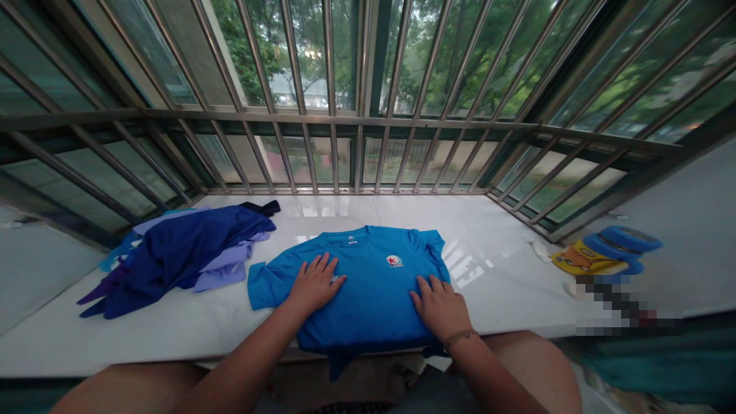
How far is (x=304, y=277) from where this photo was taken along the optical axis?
18.14 inches

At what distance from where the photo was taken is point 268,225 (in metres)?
0.641

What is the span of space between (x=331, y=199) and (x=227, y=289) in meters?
0.596

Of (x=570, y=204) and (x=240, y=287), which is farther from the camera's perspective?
(x=570, y=204)

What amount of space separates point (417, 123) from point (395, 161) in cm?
529.3

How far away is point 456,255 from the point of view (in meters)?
1.270

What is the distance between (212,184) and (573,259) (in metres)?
1.410

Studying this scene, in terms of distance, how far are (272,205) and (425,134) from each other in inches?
30.35

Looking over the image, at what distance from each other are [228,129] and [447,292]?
3.240ft

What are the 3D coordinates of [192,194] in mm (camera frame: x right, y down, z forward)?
(-792, -44, 826)

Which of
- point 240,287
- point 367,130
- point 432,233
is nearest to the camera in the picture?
point 240,287

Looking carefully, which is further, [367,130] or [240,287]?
[367,130]

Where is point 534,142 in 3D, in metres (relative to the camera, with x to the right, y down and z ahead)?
(0.706, -0.320, 0.731)

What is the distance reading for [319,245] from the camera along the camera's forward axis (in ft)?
1.954

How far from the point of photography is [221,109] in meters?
0.609

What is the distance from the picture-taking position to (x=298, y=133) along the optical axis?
2.198ft

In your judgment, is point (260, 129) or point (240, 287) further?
point (260, 129)

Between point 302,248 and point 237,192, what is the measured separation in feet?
1.785

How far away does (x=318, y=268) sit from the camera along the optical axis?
49.3cm

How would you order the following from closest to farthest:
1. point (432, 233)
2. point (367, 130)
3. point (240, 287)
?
point (240, 287) → point (432, 233) → point (367, 130)

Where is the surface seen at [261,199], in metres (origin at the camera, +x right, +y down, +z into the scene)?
(-0.464, -0.011, 0.819)

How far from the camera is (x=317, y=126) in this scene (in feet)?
2.277

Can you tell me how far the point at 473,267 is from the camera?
1.164 m
